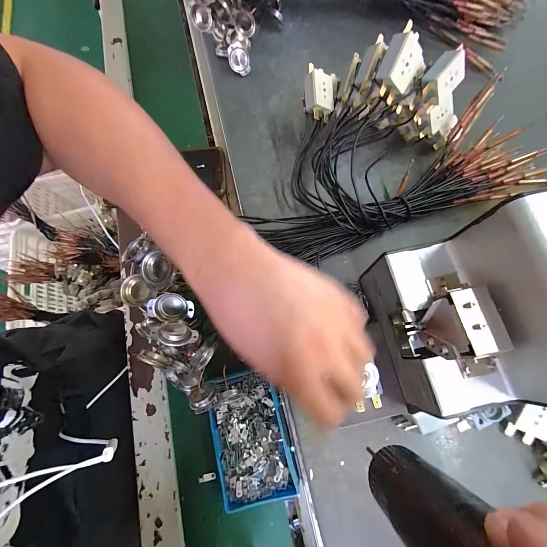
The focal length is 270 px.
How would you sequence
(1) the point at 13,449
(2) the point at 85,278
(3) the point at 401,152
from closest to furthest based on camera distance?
(1) the point at 13,449
(3) the point at 401,152
(2) the point at 85,278

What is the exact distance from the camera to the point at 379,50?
0.810 ft

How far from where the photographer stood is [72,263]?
0.831 metres

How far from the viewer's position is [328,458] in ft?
0.834

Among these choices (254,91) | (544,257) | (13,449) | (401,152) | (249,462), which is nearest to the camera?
(544,257)

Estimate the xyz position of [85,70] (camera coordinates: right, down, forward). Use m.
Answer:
(-0.139, -0.150, 0.200)

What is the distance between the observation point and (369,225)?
29.4cm

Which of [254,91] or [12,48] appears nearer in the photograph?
[12,48]

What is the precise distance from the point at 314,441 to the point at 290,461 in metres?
0.031

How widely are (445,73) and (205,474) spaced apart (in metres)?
0.447

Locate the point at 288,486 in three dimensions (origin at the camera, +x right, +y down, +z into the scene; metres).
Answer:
(0.014, 0.202, 0.264)

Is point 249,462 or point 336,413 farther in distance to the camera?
point 249,462

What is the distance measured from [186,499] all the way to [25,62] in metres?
0.392

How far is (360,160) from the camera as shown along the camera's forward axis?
0.341m

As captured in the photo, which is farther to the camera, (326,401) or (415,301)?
(415,301)

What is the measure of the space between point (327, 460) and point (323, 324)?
164 millimetres

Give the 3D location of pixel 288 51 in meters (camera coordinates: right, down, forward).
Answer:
(0.022, -0.323, 0.390)

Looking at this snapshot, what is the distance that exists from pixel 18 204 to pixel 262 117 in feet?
2.794

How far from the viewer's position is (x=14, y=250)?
0.827 meters

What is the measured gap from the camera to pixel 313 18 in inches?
16.42

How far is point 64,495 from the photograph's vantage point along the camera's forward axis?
0.753 feet

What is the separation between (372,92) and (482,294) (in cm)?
21.5

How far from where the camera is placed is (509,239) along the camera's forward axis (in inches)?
7.15
